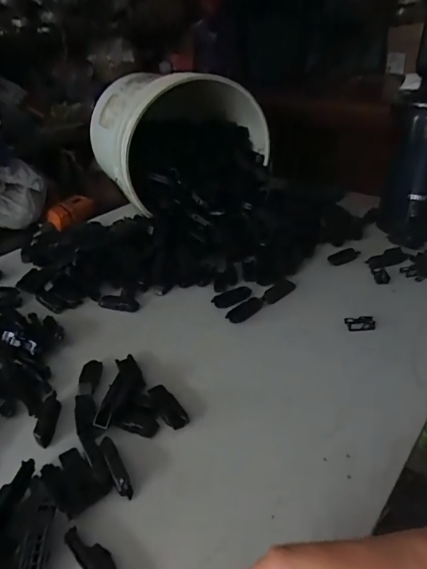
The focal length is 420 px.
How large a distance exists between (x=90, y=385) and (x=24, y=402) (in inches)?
3.07

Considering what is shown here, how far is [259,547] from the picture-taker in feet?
1.130

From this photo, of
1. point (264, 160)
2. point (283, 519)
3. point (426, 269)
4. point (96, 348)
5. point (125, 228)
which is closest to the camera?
point (283, 519)

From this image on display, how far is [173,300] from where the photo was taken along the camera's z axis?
26.46 inches

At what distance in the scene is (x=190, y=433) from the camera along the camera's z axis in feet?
1.468

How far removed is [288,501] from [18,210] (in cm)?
191.0

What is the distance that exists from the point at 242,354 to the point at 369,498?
22.9 centimetres

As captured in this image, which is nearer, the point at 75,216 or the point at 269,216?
the point at 269,216

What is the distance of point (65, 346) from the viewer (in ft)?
1.918

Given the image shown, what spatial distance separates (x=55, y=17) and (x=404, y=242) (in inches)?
88.84

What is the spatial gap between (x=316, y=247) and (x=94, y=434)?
1.772 ft

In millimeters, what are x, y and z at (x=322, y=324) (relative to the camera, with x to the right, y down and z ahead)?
(156, 58, 604)

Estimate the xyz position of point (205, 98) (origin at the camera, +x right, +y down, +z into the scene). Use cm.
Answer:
(-1.5, -37.2, 84.5)

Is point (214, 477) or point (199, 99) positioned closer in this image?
point (214, 477)

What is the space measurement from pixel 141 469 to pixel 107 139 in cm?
70.7

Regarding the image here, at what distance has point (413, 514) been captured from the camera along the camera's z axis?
0.528 meters

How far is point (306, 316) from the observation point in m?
0.621

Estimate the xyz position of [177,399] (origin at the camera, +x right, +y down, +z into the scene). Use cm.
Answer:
(-4.1, 13.2, 48.6)

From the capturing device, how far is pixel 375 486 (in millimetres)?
391

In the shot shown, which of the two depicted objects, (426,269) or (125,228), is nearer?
(426,269)

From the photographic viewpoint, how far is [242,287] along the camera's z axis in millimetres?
691

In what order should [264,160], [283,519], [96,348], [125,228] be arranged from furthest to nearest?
[264,160] → [125,228] → [96,348] → [283,519]

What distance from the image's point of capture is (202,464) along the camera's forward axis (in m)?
0.417
